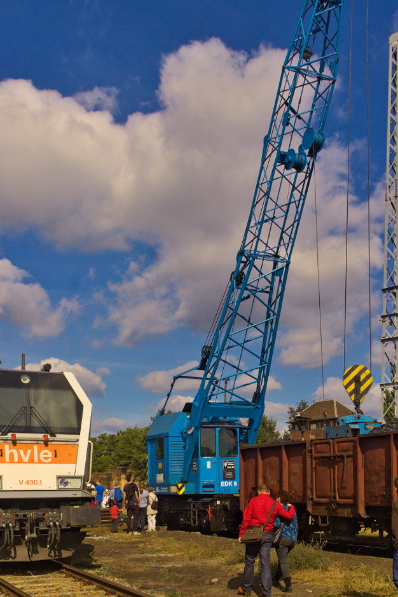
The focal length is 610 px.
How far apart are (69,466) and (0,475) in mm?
1186

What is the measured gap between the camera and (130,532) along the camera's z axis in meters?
17.8

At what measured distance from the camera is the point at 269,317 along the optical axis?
23.0 meters

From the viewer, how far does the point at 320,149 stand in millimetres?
23488

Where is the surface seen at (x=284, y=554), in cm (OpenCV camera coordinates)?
(125, 373, 896)

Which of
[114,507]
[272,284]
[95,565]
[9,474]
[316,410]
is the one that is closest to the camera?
[9,474]

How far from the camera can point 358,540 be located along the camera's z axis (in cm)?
1450

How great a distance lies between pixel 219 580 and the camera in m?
10.0

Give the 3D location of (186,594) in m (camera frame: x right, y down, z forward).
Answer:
(-0.18, 4.36, 9.00)

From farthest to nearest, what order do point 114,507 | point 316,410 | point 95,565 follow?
1. point 316,410
2. point 114,507
3. point 95,565

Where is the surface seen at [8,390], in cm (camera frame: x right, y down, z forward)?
(-323, 156, 1028)

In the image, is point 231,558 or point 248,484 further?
point 248,484

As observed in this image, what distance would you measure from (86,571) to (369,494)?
17.4 feet

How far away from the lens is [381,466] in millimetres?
11240

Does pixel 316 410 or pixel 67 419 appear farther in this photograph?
pixel 316 410

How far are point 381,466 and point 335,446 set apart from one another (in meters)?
1.24

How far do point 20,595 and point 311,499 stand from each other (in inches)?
259

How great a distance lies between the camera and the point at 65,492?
33.1ft

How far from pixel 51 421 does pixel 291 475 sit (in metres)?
5.82

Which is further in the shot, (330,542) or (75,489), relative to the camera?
(330,542)

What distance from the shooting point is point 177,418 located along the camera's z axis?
19584mm

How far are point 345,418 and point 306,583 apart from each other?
4.81 m

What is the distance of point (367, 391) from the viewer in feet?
53.7
